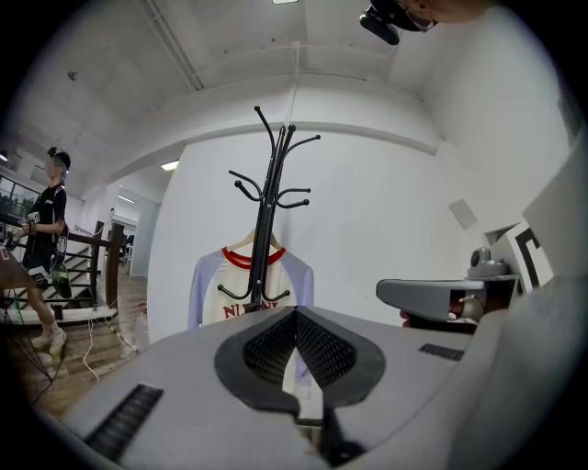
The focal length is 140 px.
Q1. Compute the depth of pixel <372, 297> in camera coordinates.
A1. Its depth is about 650 millimetres.

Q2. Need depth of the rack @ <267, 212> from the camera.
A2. I'd say 454 millimetres.

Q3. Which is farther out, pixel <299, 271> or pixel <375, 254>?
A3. Pixel <375, 254> sits farther back.

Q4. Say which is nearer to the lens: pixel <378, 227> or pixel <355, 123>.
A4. I'd say pixel <378, 227>.

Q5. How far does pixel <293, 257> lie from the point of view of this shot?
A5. Around 540 millimetres.

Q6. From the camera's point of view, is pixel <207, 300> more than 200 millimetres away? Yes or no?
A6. yes

